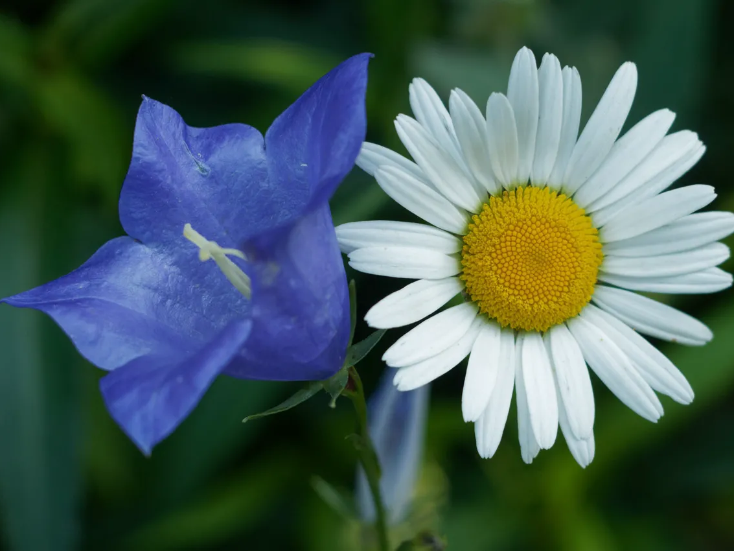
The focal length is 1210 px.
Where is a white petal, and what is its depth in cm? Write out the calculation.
Location: (525, 108)
Endpoints: (525, 46), (525, 182)
Span in the image = 182 - 46 = 136 px
Real span ~ 1.5 cm
Distance = focal length * real span / span in the image = 1210 * 1.5 / 136 = 13.3 cm
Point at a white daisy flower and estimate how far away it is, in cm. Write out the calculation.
Location: (540, 251)
Endpoints: (519, 51), (592, 459)
Span in the image = sqrt((592 - 519)**2 + (459 - 51)**2) = 414 px
Real span ~ 4.7 cm
Distance = focal length * real span / span in the image = 1210 * 4.7 / 414 = 13.7 cm
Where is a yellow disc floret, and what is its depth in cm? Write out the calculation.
Location: (530, 258)
Endpoints: (516, 327), (545, 187)
Span in the image = sqrt((545 - 516)**2 + (327 - 187)**2) = 143 px
Real span ~ 1.6 cm
Distance = focal length * real span / span in the image = 1210 * 1.6 / 143 = 13.5 cm
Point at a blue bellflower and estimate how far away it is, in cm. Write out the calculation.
Location: (218, 257)
Endpoints: (108, 410), (367, 54)
Span in the image = sqrt((367 - 108)**2 + (410 - 54)**2) = 440 px
Real span ~ 4.5 cm
Distance = focal length * real span / span in the image = 1210 * 4.5 / 440 = 12.4 cm
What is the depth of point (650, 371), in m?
0.14
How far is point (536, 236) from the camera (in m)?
0.14
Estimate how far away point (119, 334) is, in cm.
12.3
